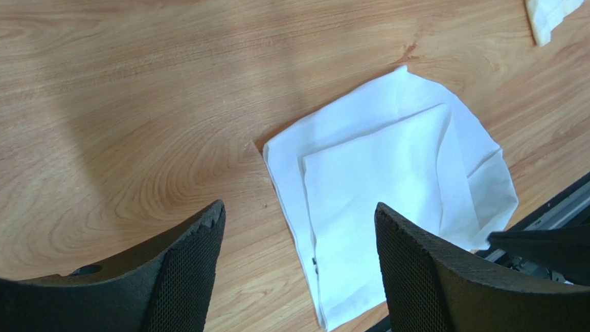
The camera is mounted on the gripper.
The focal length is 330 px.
<question>Range to point (316, 227)?
A. 0.23 meters
B. 0.05 meters
C. 0.11 meters</question>
<answer>A</answer>
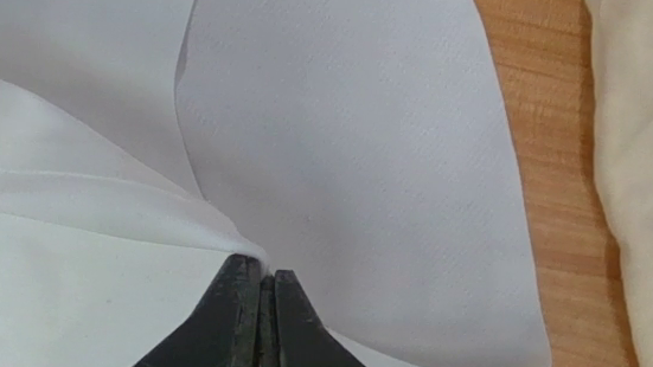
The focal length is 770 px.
<question>Range to point (13, 79)?
A. 0.19 meters
B. 0.33 meters</question>
<answer>A</answer>
